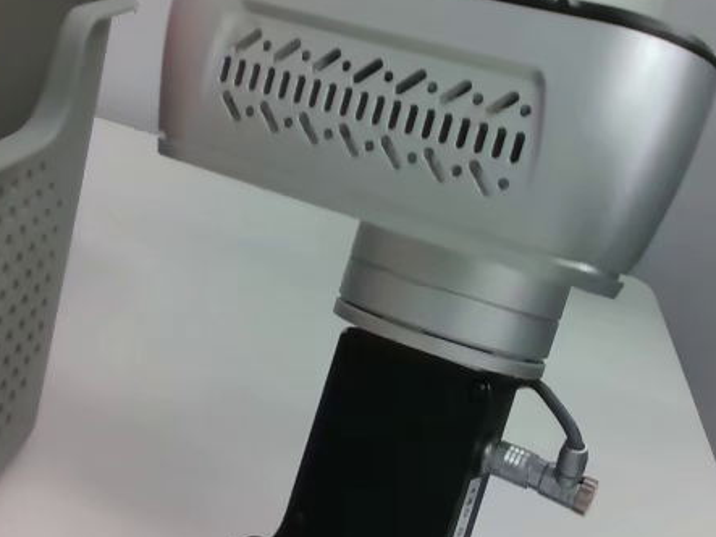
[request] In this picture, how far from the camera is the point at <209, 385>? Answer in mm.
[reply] 497
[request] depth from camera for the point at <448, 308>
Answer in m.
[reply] 0.206
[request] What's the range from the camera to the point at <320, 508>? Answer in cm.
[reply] 22.1
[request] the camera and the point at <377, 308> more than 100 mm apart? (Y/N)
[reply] Y
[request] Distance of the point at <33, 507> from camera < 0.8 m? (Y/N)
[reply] Y
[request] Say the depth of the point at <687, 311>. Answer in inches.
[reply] 34.7
